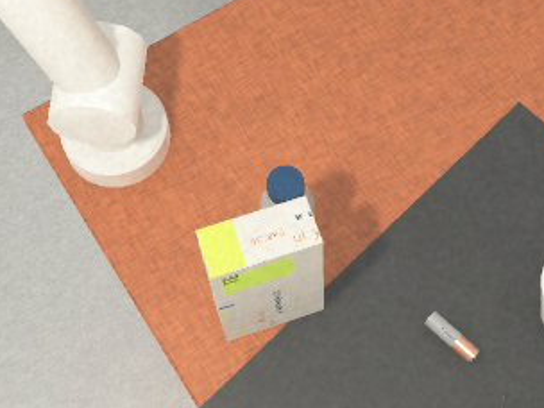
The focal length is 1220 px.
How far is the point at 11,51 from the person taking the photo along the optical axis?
6.140 feet

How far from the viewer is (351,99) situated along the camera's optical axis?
1.138 m

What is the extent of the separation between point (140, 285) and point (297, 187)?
0.200 metres

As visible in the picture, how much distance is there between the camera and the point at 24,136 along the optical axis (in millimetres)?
1814

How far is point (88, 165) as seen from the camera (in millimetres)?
1084

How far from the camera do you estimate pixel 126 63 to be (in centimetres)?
100.7

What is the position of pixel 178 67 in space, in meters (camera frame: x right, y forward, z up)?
(-0.089, 1.158, 0.130)

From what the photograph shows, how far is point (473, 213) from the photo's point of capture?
1087 millimetres

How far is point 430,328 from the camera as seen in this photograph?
1.041 m

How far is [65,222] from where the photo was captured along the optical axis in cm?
175.9

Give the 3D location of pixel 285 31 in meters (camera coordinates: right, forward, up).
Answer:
(0.013, 1.169, 0.166)

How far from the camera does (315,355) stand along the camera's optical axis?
1044mm

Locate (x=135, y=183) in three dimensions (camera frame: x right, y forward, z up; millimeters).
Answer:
(-123, 1110, 19)
